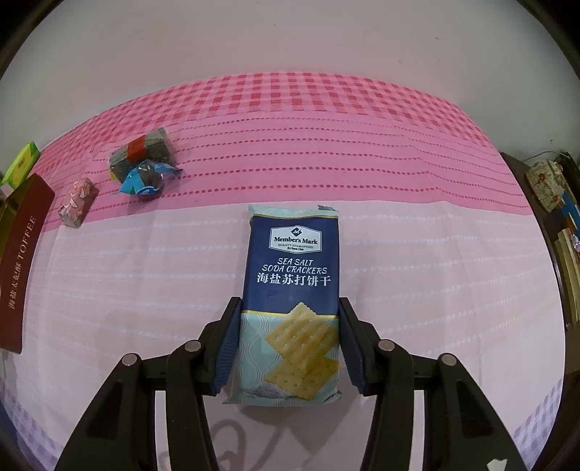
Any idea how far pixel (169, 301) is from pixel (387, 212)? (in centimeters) roughly 16.5 centimeters
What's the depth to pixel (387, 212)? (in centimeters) 15.6 centimeters or so.
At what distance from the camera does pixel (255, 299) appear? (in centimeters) Estimated at 10.8 centimeters.
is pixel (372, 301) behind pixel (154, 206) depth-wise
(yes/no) no
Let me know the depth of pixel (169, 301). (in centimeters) It's roughly 12.4 centimeters from the lens.
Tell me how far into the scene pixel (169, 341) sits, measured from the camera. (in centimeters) Pixel (169, 341) sits about 11.3 centimeters away.
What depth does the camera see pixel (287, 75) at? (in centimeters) The depth is 27.0 centimeters.
